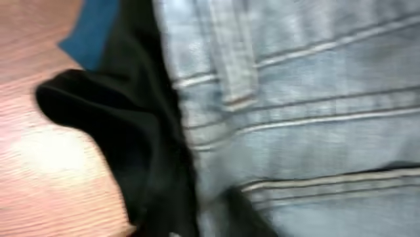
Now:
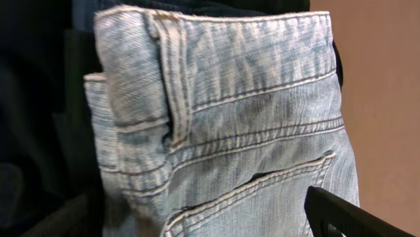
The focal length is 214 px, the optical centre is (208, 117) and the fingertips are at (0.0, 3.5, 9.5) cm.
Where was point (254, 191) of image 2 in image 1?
[393, 188]
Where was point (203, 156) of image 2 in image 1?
[285, 121]
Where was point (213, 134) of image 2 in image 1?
[300, 94]
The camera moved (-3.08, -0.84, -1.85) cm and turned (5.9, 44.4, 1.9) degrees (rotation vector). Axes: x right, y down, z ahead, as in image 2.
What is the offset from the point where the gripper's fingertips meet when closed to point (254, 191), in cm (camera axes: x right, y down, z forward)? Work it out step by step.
In image 1: (393, 188)
Lens distortion: small
Corrected for the turn = (393, 188) rotated by (-5.9, -44.4, -1.9) degrees = (199, 190)
Parallax in x = 199 − 254 = -55 px
Pixels from centre = 199 − 208 = -9 px
Depth = (focal length × move right − pixels from centre × move ahead) / parallax = (214 × (-3.08) − (-9) × (-1.85)) / (-55) = (-659.12 − 16.65) / (-55) = -675.77 / (-55) = 12.3 cm
Right of the camera = (x − centre x) × depth / focal length = (254 − 208) × 12.3 / 214 = 2.6 cm
Down from the camera = (y − centre y) × depth / focal length = (191 − 117) × 12.3 / 214 = 4.3 cm
Offset = (right, down, depth) − fingertips = (2.6, 4.3, 12.3) − (0.0, 3.5, 9.5) = (2.6, 0.8, 2.8) cm
Would the fingertips close on that exact spot? no
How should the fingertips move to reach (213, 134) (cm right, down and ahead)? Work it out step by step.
In image 1: (300, 94)
Lens distortion: small
Corrected for the turn = (300, 94) rotated by (-5.9, -44.4, -1.9) degrees = (125, 117)
Parallax in x = 125 − 213 = -88 px
Pixels from centre = 125 − 208 = -83 px
Depth = (focal length × move right − pixels from centre × move ahead) / parallax = (214 × (-3.08) − (-83) × (-1.85)) / (-88) = (-659.12 − 153.55) / (-88) = -812.67 / (-88) = 9.2 cm
Right of the camera = (x − centre x) × depth / focal length = (213 − 208) × 9.2 / 214 = 0.2 cm
Down from the camera = (y − centre y) × depth / focal length = (134 − 117) × 9.2 / 214 = 0.7 cm
Offset = (right, down, depth) − fingertips = (0.2, 0.7, 9.2) − (0.0, 3.5, 9.5) = (0.2, -2.8, -0.3) cm
Would the fingertips close on that exact spot? no
